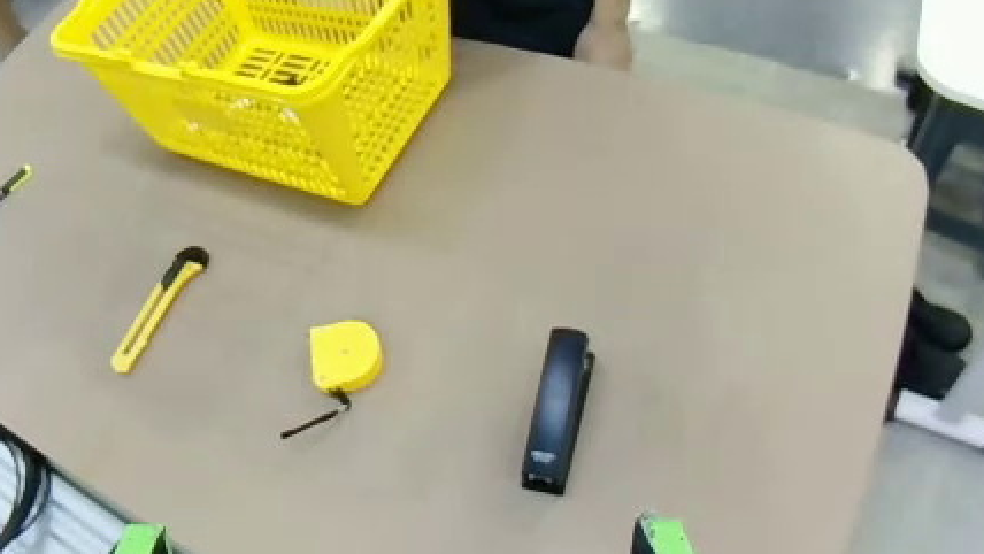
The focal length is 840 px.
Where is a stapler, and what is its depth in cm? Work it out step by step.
Location: (557, 410)
Endpoints: (541, 490), (575, 330)
Size in pixels = √((575 − 541)² + (490 − 330)²) = 164 px
Physical size ≈ 11.8 cm
Depth = focal length × physical size ÷ size in pixels = 840 × 11.8 ÷ 164 = 60.4 cm
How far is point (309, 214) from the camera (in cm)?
80.0
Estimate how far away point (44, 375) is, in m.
0.773
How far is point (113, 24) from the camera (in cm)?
82.2
